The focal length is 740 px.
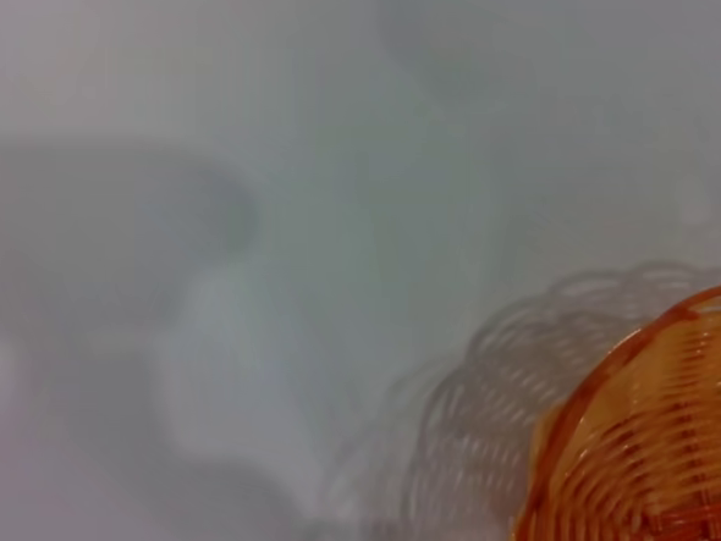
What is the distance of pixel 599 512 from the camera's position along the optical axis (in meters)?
0.215

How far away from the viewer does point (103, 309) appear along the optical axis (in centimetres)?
19.6

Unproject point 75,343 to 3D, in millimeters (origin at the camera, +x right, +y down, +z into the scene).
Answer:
(-73, 19, 193)

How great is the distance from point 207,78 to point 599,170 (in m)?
0.133

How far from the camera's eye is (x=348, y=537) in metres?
0.207

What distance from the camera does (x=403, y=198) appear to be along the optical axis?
22.9 centimetres

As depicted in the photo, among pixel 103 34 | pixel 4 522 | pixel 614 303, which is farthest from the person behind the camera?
pixel 614 303

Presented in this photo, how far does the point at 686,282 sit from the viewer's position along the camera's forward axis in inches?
10.14

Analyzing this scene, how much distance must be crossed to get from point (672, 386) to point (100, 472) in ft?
0.539

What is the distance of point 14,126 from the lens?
0.646 feet

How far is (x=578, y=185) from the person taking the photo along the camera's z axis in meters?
0.251

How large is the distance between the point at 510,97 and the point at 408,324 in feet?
0.281

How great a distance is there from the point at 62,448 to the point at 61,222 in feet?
0.190

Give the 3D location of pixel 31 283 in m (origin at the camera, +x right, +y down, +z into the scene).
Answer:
(-0.084, 0.003, 0.192)

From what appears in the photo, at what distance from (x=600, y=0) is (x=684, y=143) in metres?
0.059

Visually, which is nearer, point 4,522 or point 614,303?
point 4,522

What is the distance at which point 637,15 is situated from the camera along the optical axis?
0.271 m

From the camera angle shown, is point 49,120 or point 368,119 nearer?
point 49,120

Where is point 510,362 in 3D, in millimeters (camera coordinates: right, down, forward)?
(46, 28, 231)

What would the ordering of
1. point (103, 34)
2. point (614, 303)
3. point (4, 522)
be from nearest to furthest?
1. point (4, 522)
2. point (103, 34)
3. point (614, 303)

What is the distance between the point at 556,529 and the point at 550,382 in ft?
0.147

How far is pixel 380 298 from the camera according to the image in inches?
8.72

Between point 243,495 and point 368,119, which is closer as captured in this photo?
point 243,495
